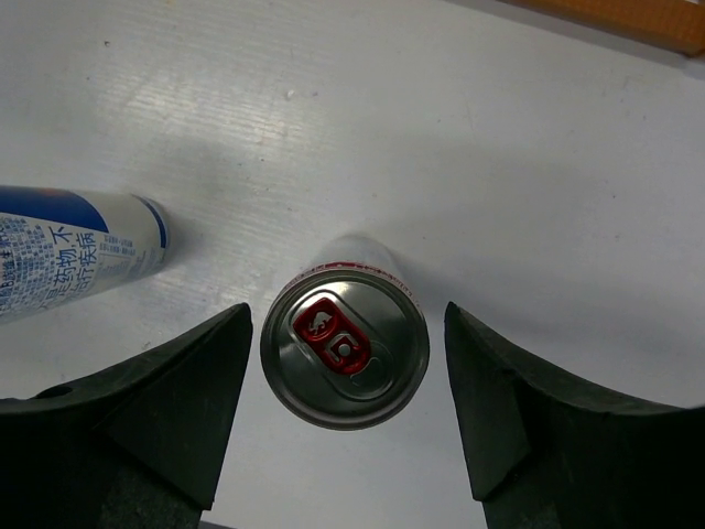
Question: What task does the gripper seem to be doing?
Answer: Lining up to grasp a can

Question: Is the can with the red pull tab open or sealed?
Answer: Sealed

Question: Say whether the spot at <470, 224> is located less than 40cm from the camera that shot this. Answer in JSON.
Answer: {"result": true}

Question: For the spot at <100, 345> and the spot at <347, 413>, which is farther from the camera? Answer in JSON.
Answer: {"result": "spot at <100, 345>"}

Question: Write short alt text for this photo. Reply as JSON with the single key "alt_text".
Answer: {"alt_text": "A drink can with a red pull tab, seen from above between two dark gripper fingers on a white surface"}

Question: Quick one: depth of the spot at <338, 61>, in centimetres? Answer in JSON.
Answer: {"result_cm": 24.7}

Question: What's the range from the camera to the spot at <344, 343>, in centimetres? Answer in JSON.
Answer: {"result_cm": 13.1}

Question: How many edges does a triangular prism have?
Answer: Nine

